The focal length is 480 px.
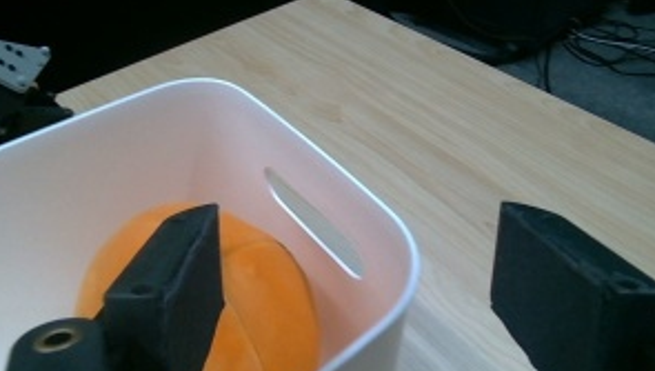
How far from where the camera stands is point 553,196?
38.6 cm

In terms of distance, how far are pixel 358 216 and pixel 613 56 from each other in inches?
71.33

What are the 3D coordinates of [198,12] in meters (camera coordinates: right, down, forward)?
(-0.380, -0.509, 1.425)

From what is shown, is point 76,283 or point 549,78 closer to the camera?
point 76,283

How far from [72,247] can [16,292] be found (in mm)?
37

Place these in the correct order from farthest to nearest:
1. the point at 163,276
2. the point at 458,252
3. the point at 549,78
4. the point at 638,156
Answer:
the point at 549,78
the point at 638,156
the point at 458,252
the point at 163,276

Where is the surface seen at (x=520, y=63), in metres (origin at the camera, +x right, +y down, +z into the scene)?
(0.659, -0.416, 1.675)

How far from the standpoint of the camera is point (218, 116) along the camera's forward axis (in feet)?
0.86

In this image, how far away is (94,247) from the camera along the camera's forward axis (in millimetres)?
273

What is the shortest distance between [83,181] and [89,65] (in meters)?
1.22

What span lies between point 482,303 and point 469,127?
0.19 m

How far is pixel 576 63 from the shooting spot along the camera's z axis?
5.430ft

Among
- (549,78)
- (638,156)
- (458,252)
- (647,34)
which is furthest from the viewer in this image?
(647,34)

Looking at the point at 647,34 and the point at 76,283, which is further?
the point at 647,34

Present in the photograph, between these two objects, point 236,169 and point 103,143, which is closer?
point 103,143

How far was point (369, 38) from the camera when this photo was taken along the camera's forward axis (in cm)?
57.5

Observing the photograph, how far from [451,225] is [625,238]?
12.4cm

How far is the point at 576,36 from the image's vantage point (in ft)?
5.75

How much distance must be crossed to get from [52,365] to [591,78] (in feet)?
5.93

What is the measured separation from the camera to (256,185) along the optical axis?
271 mm

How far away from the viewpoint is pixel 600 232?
0.36 meters

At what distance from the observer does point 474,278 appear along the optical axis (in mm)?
335

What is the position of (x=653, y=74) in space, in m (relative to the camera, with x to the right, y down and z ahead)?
(1.052, -0.357, 1.584)
